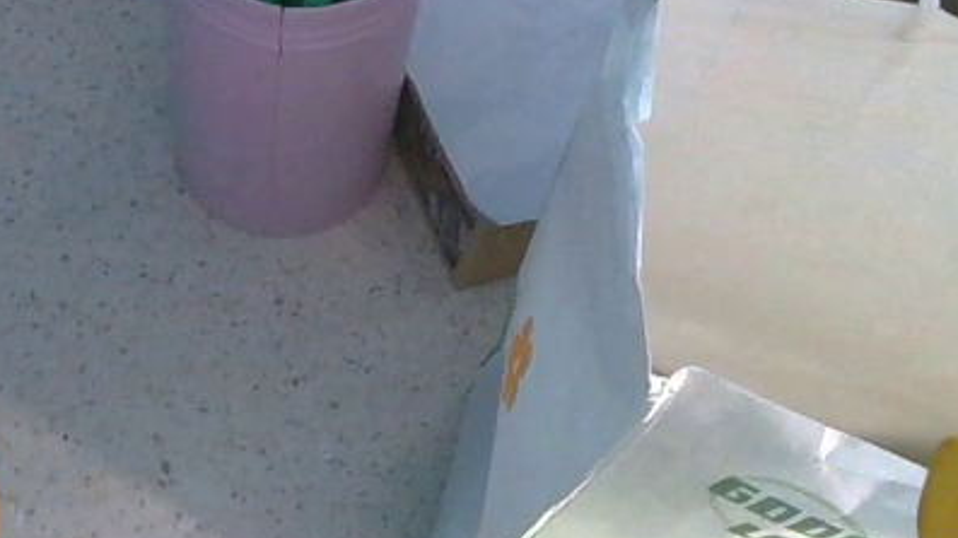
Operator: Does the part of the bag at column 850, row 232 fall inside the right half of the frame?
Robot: yes
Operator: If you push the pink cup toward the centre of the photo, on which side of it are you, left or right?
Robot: left
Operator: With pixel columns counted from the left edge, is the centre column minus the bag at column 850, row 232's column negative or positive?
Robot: negative
